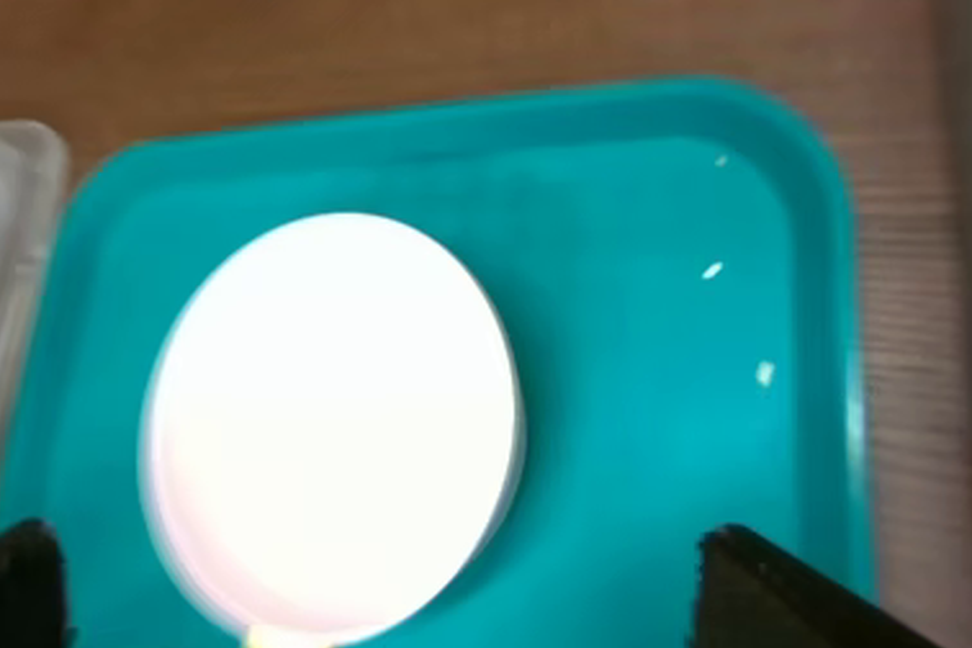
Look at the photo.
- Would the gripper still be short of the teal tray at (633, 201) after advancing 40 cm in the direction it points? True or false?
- false
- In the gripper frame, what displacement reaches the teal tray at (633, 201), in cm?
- 8.0 cm to the right, 2.2 cm down and 17.9 cm forward
